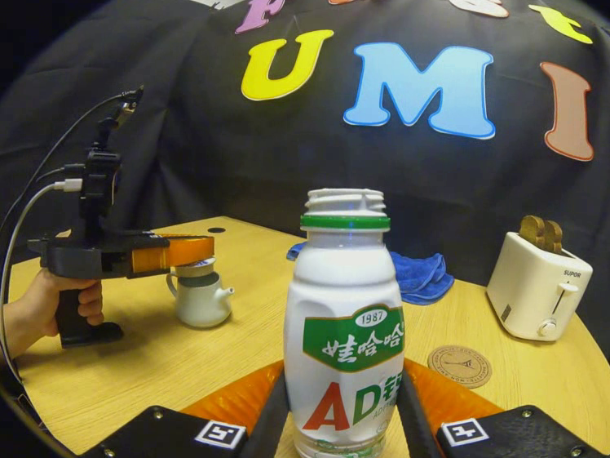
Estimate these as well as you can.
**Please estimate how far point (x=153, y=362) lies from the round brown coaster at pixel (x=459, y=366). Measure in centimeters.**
37.9 cm

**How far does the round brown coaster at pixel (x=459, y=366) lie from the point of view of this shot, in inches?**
9.8 in

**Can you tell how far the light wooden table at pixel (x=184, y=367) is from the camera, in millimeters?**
231 mm

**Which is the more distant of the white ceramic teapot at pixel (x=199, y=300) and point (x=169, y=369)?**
the white ceramic teapot at pixel (x=199, y=300)

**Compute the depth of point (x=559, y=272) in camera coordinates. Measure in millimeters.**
236 mm

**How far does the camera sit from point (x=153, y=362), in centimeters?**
22.9 cm

